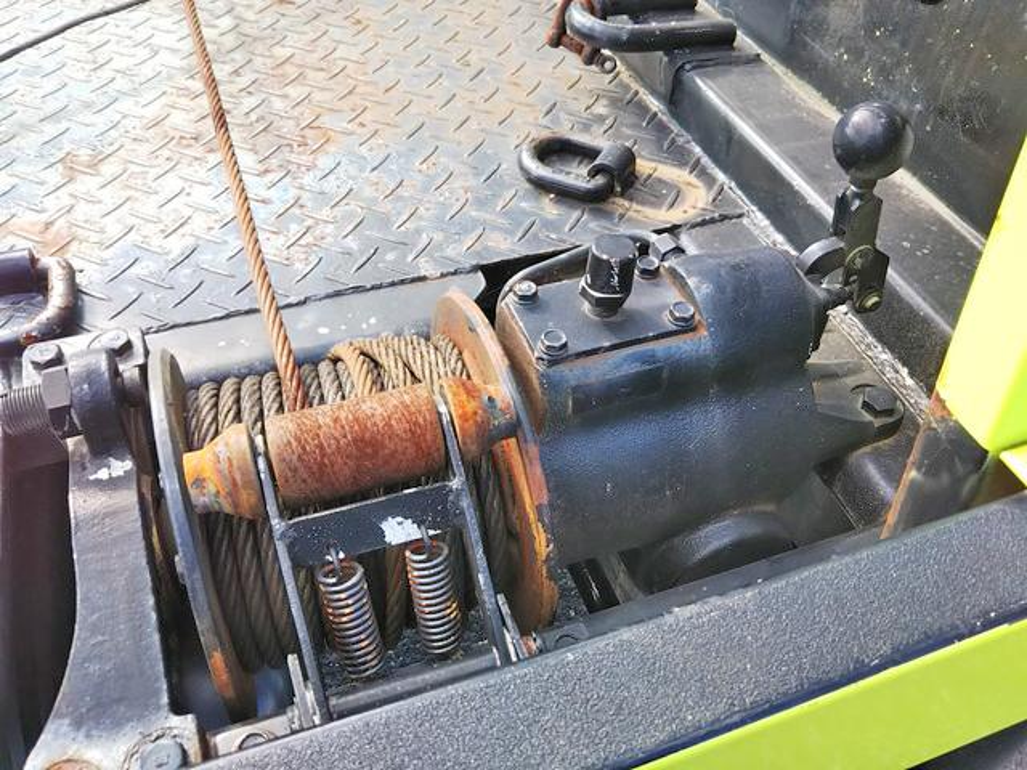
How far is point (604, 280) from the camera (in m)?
0.54
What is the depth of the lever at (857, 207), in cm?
61.0
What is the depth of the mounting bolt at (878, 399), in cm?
67.6
